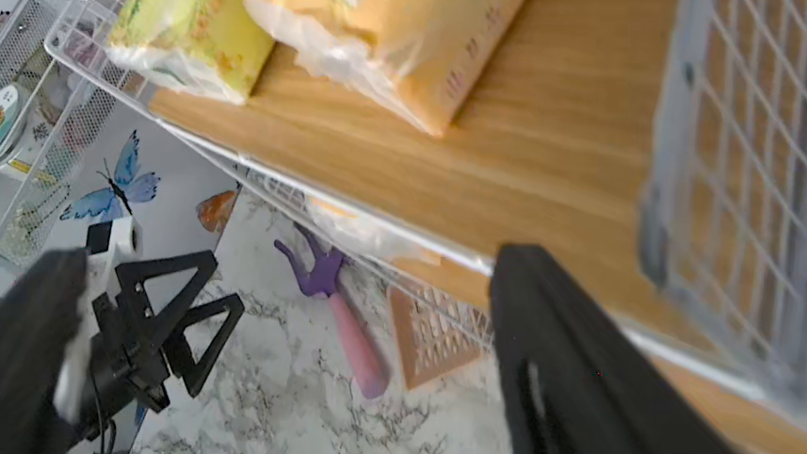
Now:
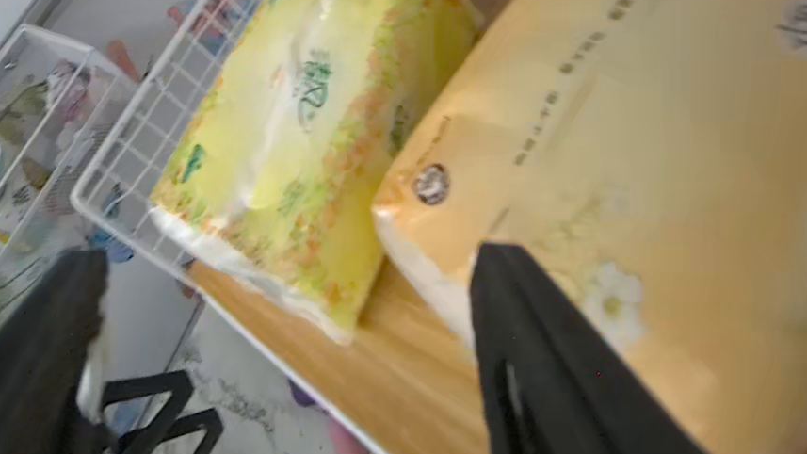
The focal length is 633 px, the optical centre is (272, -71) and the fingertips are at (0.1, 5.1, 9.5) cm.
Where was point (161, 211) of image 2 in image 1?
[112, 48]
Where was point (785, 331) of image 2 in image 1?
out of view
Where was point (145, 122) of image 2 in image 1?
out of view
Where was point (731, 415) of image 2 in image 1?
[398, 16]
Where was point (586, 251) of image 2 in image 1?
out of view
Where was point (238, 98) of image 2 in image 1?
out of view
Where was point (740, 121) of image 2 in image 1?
out of view
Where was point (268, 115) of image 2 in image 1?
out of view
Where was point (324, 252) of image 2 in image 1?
[211, 29]
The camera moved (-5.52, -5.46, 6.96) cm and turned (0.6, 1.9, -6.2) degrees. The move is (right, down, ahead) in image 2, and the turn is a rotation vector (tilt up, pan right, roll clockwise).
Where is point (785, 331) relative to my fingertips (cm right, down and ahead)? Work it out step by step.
In image 1: out of view, so can't triangulate
Estimated depth ≈ 11.9 cm
Right of the camera ≈ 9.7 cm
Down from the camera ≈ 7.1 cm
From the fingertips = (right, down, depth) - fingertips = (9.7, 7.1, 11.9) - (0.1, 5.1, 9.5) = (9.6, 2.0, 2.4) cm
Between the fingers? no
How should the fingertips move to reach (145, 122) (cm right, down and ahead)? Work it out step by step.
In image 1: out of view, so can't triangulate
Estimated depth ≈ 26.9 cm
Right of the camera ≈ -5.4 cm
Down from the camera ≈ 7.7 cm
From the fingertips = (right, down, depth) - fingertips = (-5.4, 7.7, 26.9) - (0.1, 5.1, 9.5) = (-5.5, 2.6, 17.4) cm
Between the fingers? no
